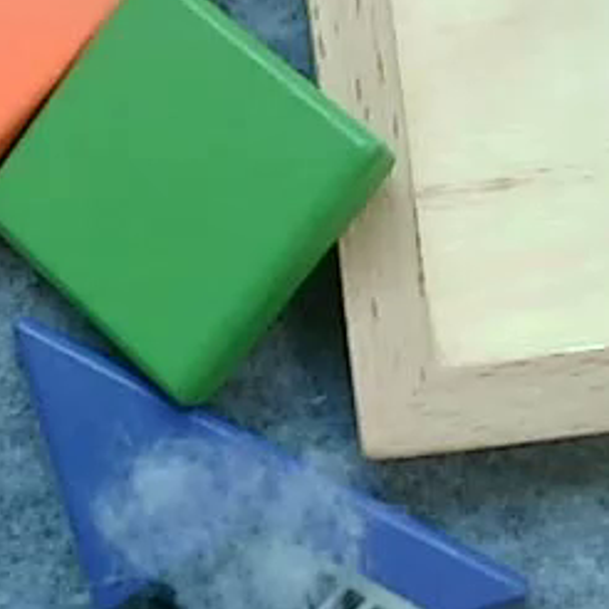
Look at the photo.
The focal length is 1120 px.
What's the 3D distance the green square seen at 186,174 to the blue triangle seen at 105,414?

3 cm.

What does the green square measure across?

4 cm.

